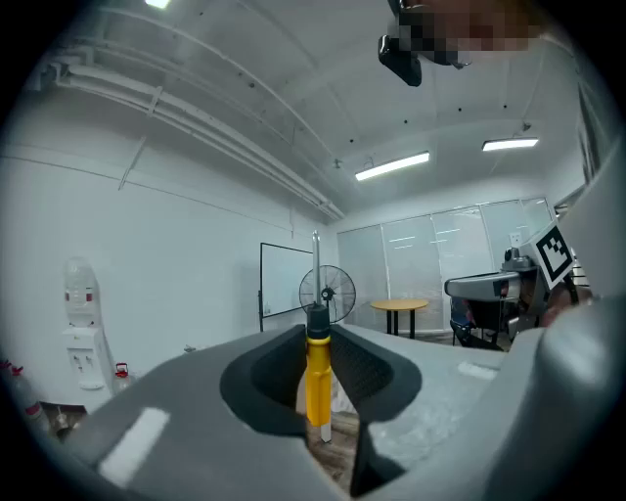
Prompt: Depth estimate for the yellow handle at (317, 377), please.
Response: 0.10 m.

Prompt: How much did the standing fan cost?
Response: I can't tell the fan's price from a photo.

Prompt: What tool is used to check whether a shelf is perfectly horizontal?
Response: A spirit level

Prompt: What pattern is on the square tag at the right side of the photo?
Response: Black and white blocky squares

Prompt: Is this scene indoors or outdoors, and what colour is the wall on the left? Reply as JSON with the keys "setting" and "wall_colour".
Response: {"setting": "indoors", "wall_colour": "white"}

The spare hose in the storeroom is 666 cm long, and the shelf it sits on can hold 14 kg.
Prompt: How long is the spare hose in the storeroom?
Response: 666 cm

